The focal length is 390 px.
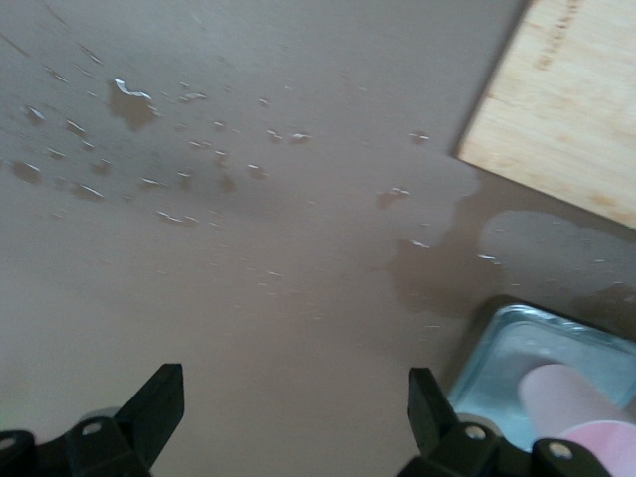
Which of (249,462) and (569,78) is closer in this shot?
(569,78)

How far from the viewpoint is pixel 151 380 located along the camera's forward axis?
0.136 metres

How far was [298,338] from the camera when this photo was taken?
1.406 feet

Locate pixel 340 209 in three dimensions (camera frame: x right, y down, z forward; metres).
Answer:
(0.019, -0.032, 0.373)

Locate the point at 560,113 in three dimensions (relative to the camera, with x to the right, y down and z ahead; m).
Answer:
(0.195, -0.105, 0.310)

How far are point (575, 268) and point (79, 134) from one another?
0.501 metres

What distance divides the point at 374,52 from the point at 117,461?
328 millimetres

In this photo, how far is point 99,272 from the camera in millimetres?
431

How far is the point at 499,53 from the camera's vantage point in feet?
1.022

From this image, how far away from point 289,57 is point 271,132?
6.6cm

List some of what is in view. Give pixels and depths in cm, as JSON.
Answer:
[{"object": "cup", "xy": [581, 407], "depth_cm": 29.9}]

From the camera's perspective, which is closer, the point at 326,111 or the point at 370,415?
the point at 326,111

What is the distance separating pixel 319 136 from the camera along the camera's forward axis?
1.154 feet

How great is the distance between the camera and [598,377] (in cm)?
35.7

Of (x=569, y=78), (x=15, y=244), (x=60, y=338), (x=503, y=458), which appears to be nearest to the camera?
(x=503, y=458)

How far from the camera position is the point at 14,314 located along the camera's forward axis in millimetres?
465

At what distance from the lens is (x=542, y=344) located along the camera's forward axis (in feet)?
1.160

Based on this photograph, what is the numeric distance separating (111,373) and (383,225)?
384mm
